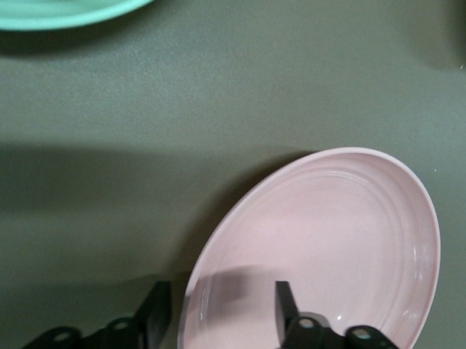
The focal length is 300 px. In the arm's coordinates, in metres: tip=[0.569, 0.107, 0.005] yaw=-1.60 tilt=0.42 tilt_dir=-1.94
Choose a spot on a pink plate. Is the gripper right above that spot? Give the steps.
Pink plate: at (340, 224)
Going straight down, the gripper lands at: (220, 293)
Error right in the image ≈ 0.083 m
Error up in the image ≈ 0.027 m
Image right, in the arm's axes = (cos(yaw), sin(yaw)) = (cos(-1.60), sin(-1.60)) = (-0.029, -1.000)
Image up, in the arm's axes = (-sin(yaw), cos(yaw)) = (1.000, -0.029)
Move = error right × image right + error up × image up = 0.083 × (-0.029, -1.000) + 0.027 × (1.000, -0.029) = (0.025, -0.084) m
Goal = tip + move = (0.569, 0.107) + (0.025, -0.084) = (0.594, 0.023) m
Length of the move = √(0.025² + (-0.084)²) = 0.088 m
Lined up (within 0.02 m)? 0.088 ≥ 0.02, so no
